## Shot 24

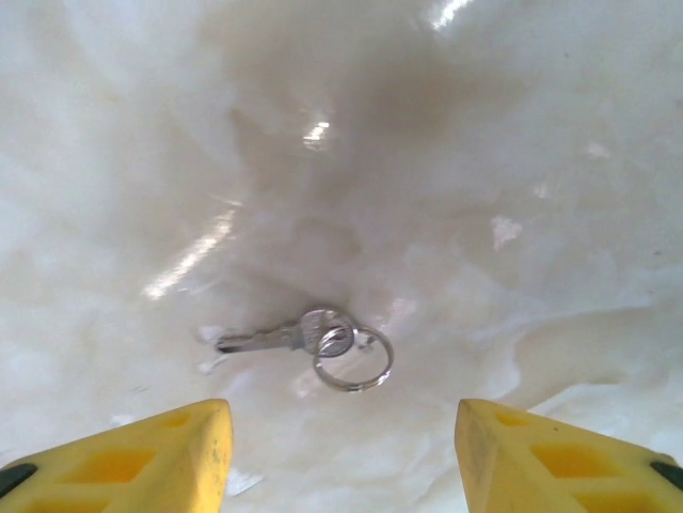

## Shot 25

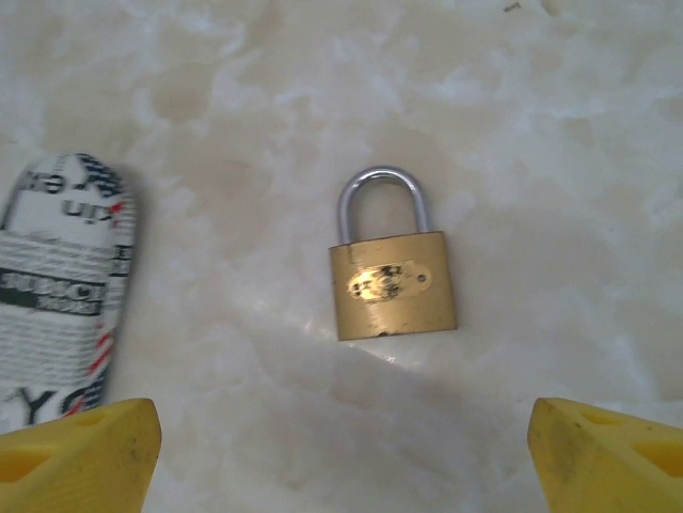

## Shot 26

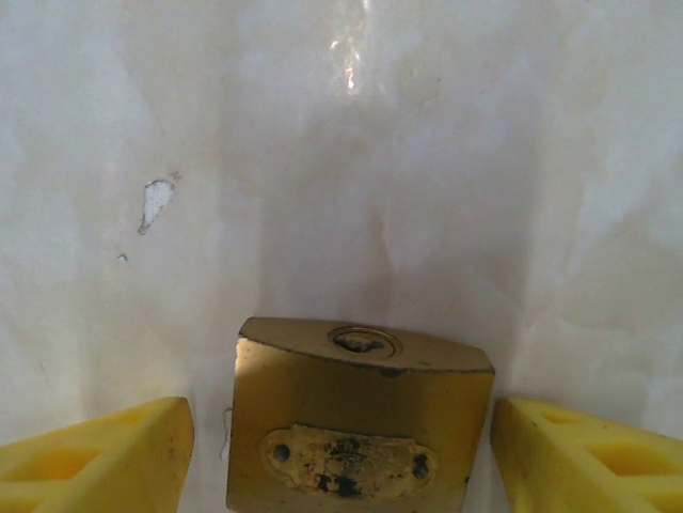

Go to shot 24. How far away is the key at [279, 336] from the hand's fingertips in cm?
3.3 cm.
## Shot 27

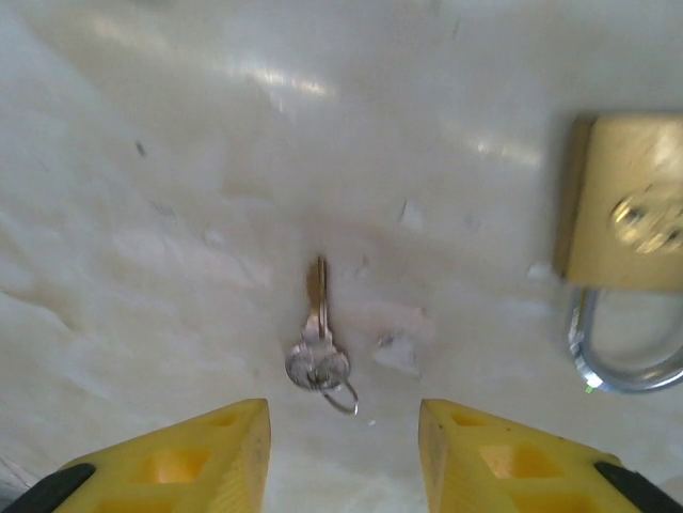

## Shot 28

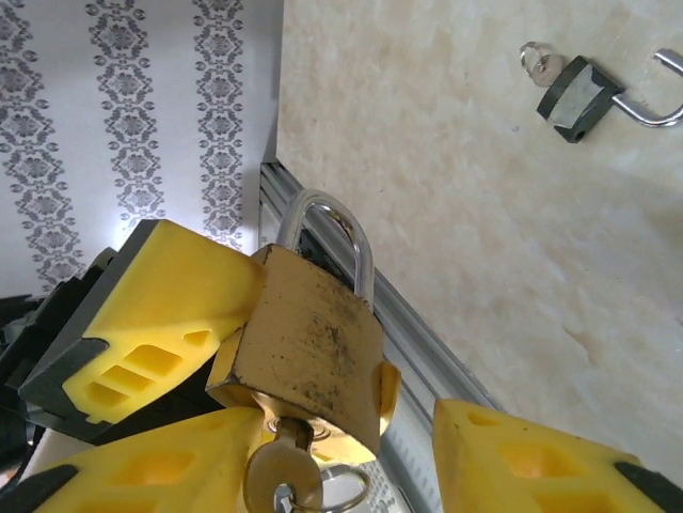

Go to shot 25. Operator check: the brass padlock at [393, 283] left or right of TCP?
Right.
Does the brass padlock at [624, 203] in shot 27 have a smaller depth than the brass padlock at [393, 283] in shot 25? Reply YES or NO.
YES.
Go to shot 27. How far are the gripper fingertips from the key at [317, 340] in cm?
3.7 cm.
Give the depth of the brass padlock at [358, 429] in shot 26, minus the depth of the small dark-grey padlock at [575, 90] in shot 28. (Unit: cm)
-12.9 cm.
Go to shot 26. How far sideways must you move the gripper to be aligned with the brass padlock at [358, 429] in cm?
Right: 0.2 cm.
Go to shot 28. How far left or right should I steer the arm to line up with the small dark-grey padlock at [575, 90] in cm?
Right: 11.5 cm.
